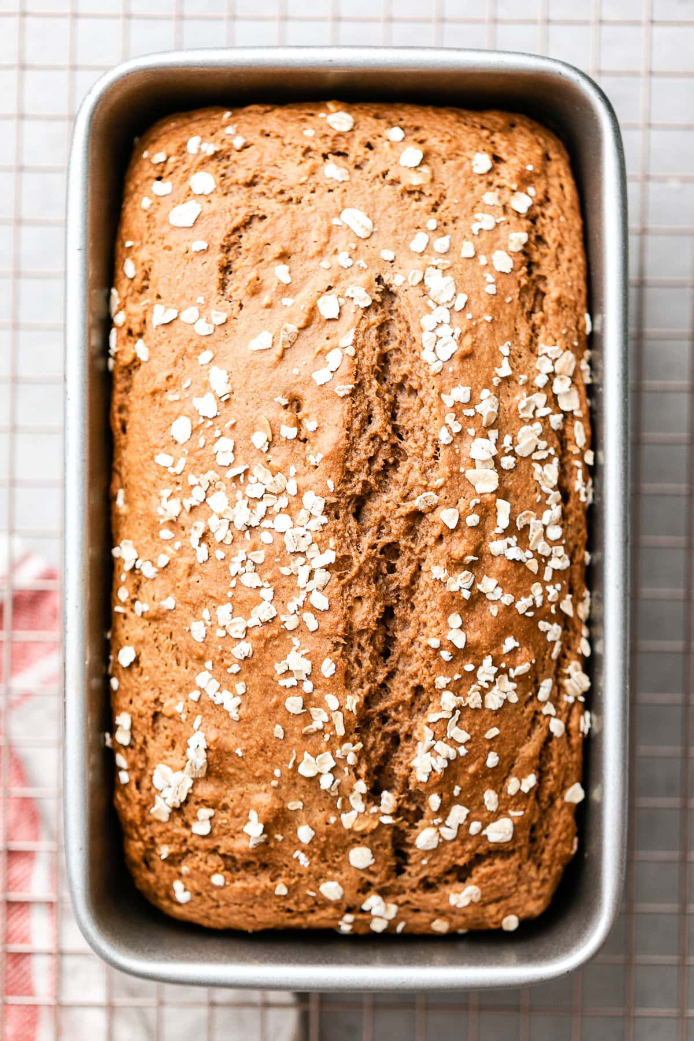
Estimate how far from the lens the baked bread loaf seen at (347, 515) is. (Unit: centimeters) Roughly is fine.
36 centimeters.
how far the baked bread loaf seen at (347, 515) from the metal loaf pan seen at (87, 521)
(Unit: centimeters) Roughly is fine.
7 centimeters.
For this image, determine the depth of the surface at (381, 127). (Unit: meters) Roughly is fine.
0.37 meters.
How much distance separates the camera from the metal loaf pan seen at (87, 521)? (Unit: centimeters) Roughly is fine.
36 centimeters.
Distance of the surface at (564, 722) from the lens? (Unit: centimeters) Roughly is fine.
37 centimeters.
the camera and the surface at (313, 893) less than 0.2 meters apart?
No.
